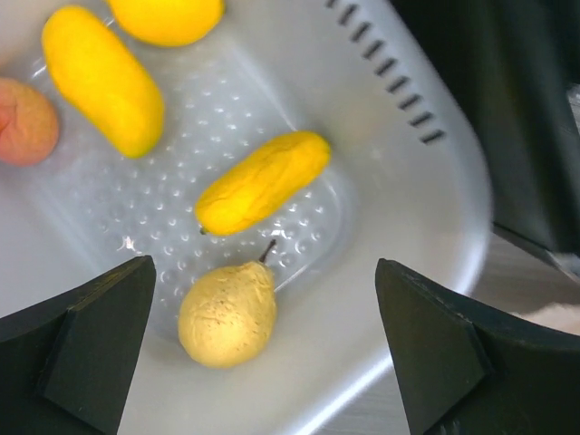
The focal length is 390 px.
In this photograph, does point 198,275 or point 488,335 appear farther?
point 198,275

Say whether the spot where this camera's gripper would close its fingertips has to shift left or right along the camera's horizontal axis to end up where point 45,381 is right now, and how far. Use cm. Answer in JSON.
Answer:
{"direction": "left", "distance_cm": 3.8}

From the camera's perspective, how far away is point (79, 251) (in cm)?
32.1

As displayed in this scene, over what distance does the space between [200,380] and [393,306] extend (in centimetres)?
21.9

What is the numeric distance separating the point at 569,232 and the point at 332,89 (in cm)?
18.0

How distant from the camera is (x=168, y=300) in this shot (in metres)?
0.34

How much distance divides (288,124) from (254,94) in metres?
0.04

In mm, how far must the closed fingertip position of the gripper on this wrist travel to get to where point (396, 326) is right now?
52

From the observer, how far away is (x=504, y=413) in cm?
7.1

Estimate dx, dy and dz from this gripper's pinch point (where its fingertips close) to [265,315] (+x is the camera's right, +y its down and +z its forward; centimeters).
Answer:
(-0.8, 5.4, 14.2)

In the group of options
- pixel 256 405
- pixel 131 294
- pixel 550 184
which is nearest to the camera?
pixel 131 294

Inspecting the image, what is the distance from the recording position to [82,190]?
322mm

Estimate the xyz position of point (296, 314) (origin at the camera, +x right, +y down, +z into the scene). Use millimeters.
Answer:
(5, 81, 329)

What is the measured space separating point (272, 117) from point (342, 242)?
0.416 ft

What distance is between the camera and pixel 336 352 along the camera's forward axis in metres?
0.24

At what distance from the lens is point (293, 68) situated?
0.31 meters

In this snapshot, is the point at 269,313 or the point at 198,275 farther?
the point at 198,275

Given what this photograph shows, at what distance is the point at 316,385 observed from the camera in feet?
0.75

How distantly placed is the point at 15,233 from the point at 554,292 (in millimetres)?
486

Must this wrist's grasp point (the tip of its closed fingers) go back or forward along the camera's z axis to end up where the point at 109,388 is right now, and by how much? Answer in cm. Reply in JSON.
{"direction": "back", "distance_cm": 4.3}

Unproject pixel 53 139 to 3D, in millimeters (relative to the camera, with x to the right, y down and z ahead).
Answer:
(-185, -61, 295)

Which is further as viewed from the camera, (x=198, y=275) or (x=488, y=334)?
(x=198, y=275)

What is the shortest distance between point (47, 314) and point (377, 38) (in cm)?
20.0

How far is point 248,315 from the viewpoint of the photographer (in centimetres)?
28.0

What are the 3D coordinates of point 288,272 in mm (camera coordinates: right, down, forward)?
(-2, 49, 350)

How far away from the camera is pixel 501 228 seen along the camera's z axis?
0.734 ft

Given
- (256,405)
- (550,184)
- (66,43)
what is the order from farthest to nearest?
(66,43) → (256,405) → (550,184)
